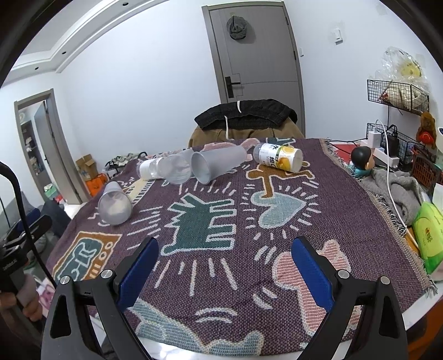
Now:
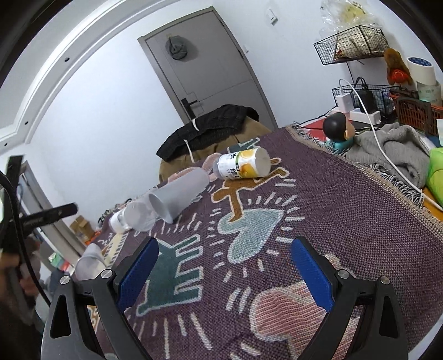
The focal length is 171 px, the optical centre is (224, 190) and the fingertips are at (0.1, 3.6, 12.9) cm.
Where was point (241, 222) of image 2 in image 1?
[271, 200]
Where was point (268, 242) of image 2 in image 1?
[292, 220]
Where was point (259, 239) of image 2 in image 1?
[285, 216]
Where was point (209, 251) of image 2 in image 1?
[242, 215]
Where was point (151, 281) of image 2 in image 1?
[181, 227]
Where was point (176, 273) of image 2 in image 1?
[209, 225]
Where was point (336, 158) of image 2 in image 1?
[353, 179]
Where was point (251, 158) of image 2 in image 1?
[290, 155]
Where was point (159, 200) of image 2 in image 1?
[204, 161]
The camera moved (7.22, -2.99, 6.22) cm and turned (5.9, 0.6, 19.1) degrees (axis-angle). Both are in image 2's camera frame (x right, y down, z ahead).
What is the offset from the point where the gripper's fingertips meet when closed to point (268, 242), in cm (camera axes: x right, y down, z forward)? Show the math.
Same point in image 1: (292, 220)
Lens distortion: too large to triangulate
Depth by eye ≈ 21.5 cm
Right of the camera ≈ 5.9 cm
Down from the camera ≈ 6.9 cm
Offset = (right, down, depth) - fingertips = (5.9, 6.9, 21.5) - (0.1, 3.6, 12.9) = (5.8, 3.3, 8.6) cm
Would the fingertips close on that exact spot? no
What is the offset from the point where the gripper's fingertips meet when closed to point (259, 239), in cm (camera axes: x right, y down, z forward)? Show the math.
Same point in image 1: (285, 216)
Lens distortion: too large to triangulate
Depth by eye ≈ 22.7 cm
Right of the camera ≈ 4.9 cm
Down from the camera ≈ 6.8 cm
Offset = (right, down, depth) - fingertips = (4.9, 6.8, 22.7) - (0.1, 3.6, 12.9) = (4.8, 3.2, 9.8) cm
Would the fingertips close on that exact spot? no
